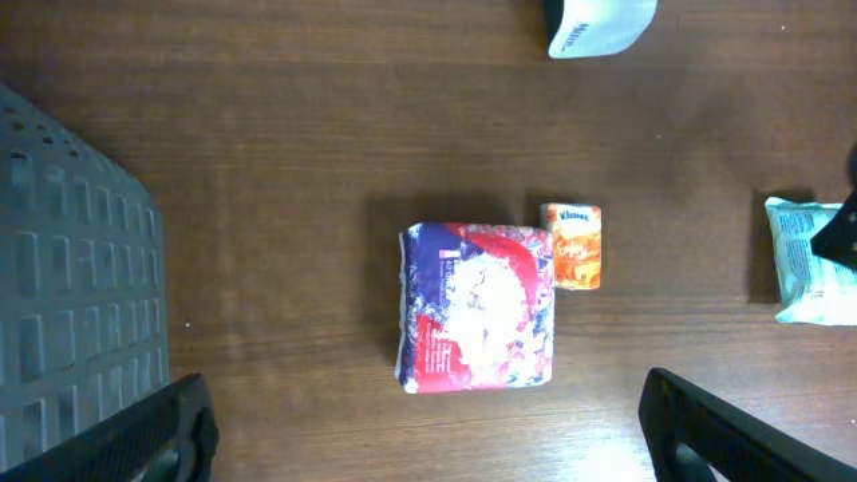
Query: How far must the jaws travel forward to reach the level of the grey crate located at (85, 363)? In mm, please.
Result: Approximately 105 millimeters.
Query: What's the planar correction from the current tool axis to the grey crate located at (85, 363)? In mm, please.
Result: It's 183 millimeters left and 86 millimeters down.
